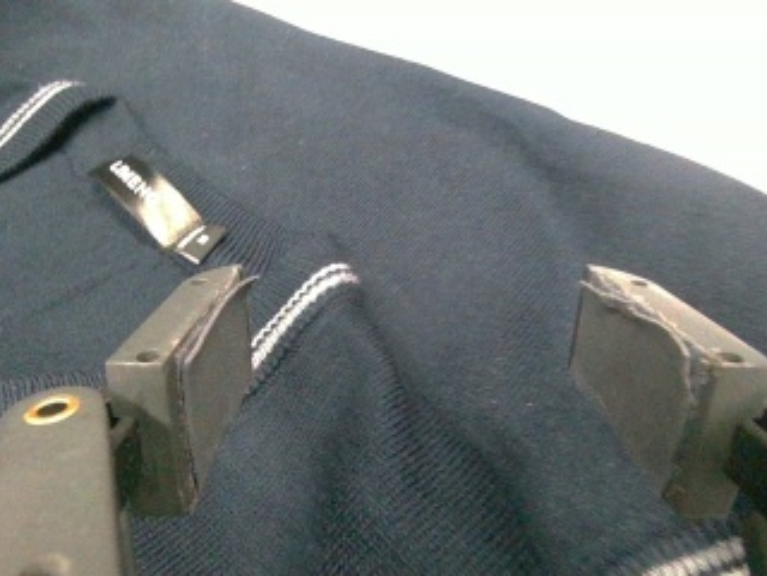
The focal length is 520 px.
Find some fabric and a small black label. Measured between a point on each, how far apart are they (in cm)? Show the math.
Fabric: pixel (418, 202), depth ≈ 18.7 cm
Small black label: pixel (145, 190), depth ≈ 19.3 cm
Difference in the image plane ≈ 10.1 cm
Depth difference = 19.3 − 18.7 = 0.6 cm
Total distance = √(difference in the image plane² + depth difference²) = √(10.1² + 0.6²) = 10.1 cm
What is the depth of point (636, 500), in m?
0.103
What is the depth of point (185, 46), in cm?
25.0
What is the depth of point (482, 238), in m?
0.175
